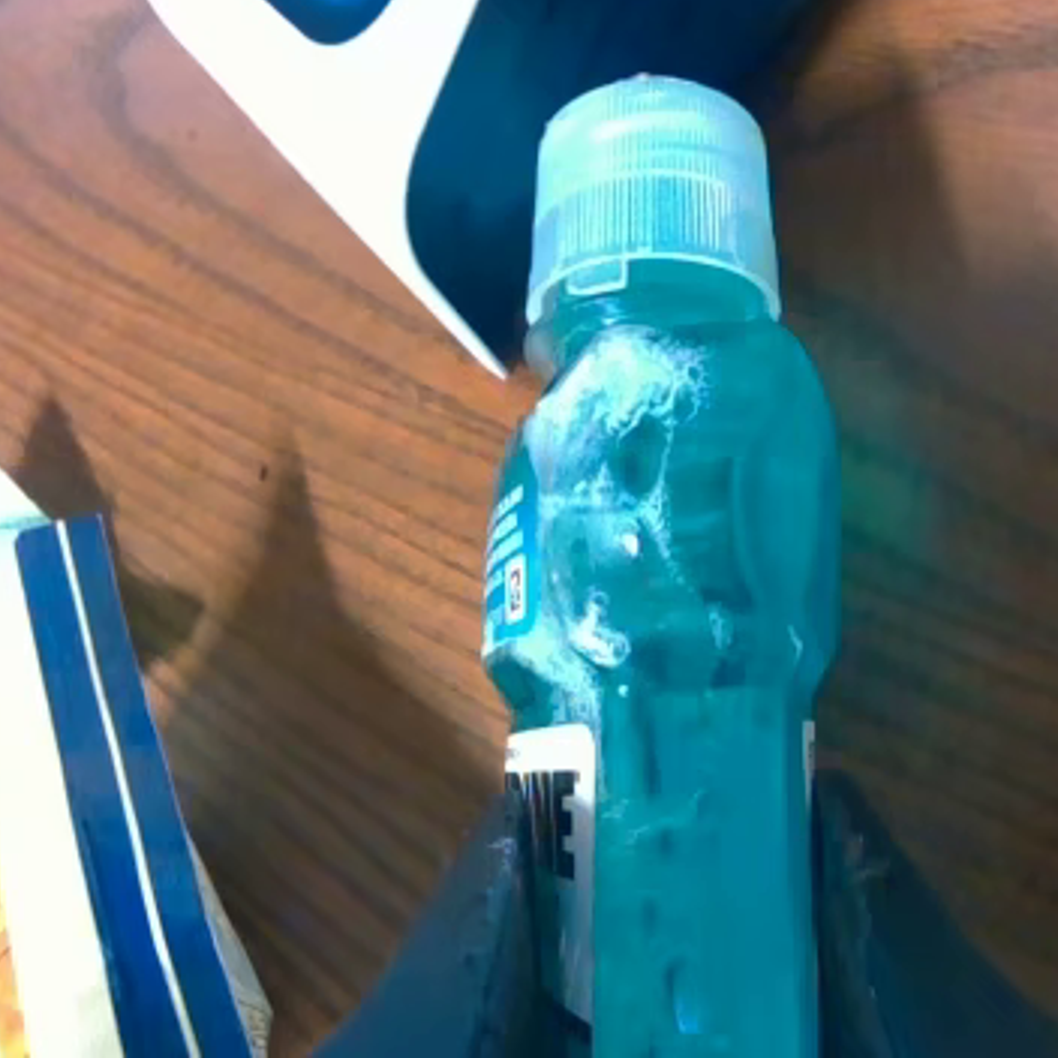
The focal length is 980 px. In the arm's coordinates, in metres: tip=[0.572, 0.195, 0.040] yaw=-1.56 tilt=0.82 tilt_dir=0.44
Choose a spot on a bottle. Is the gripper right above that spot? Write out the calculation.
Bottle: pixel (659, 581)
Where the gripper would land: (638, 870)
Offset right in the image ~ 0.012 m
Offset up in the image ~ 0.023 m
Image right, in the arm's axes = (cos(yaw), sin(yaw)) = (cos(-1.56), sin(-1.56)) = (0.011, -1.000)
Image up, in the arm's axes = (-sin(yaw), cos(yaw)) = (1.000, 0.011)
Move = offset right * image right + offset up * image up = 0.012 * (0.011, -1.000) + 0.023 * (1.000, 0.011) = (0.023, -0.012) m
Goal = tip + move = (0.572, 0.195) + (0.023, -0.012) = (0.595, 0.183) m
Length of the move = sqrt(0.023**2 + (-0.012)**2) = 0.026 m
Lined up (within 0.02 m)? 0.026 >= 0.02, so no
